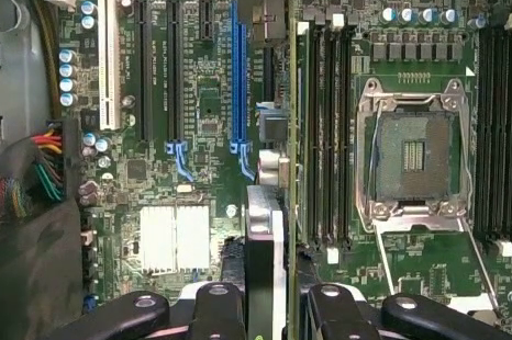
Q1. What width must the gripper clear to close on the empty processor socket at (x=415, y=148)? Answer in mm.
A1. 49 mm.

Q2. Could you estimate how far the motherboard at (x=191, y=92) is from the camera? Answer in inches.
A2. 11.0 in.

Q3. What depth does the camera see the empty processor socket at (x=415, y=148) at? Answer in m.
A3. 0.287 m.

